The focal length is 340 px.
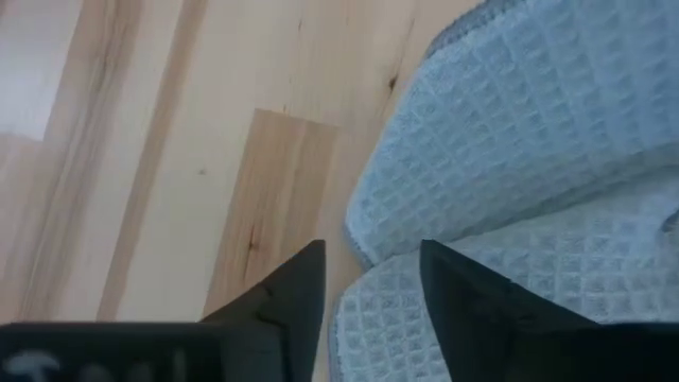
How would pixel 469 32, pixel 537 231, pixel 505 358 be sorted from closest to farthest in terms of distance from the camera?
pixel 505 358 < pixel 469 32 < pixel 537 231

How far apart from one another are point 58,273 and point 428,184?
16.0 centimetres

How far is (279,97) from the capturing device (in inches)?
5.98

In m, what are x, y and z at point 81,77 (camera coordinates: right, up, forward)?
(-0.116, 0.051, 0.151)

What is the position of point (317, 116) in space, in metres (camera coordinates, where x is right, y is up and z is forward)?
(-0.011, 0.033, 0.152)

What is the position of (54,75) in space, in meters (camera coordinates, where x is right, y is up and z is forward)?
(-0.128, 0.052, 0.151)

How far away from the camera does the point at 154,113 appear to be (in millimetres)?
151

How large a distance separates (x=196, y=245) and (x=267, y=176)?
0.04 m

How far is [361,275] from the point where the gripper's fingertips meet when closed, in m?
0.04

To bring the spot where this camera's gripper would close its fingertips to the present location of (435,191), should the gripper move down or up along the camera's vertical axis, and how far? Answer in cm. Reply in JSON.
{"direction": "up", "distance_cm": 1.9}

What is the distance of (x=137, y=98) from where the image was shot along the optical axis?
15.1 centimetres

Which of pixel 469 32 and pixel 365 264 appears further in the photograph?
pixel 365 264

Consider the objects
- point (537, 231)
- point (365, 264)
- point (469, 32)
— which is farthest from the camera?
point (365, 264)

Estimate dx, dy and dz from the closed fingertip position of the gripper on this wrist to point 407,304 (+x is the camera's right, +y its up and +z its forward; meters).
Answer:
(0.015, -0.024, 0.022)

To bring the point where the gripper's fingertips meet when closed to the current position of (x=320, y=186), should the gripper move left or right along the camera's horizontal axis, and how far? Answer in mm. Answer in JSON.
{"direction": "left", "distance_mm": 20}

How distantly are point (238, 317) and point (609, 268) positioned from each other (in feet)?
0.43

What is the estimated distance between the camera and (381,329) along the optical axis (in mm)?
132

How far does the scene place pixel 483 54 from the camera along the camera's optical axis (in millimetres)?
102

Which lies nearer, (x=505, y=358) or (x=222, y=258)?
(x=505, y=358)

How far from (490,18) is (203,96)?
11.7 cm

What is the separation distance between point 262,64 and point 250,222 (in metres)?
0.07

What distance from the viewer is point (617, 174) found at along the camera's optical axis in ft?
0.43

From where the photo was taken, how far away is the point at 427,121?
0.372 ft

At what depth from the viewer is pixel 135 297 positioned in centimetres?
14.7

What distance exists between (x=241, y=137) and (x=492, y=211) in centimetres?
10.8

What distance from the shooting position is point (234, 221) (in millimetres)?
149
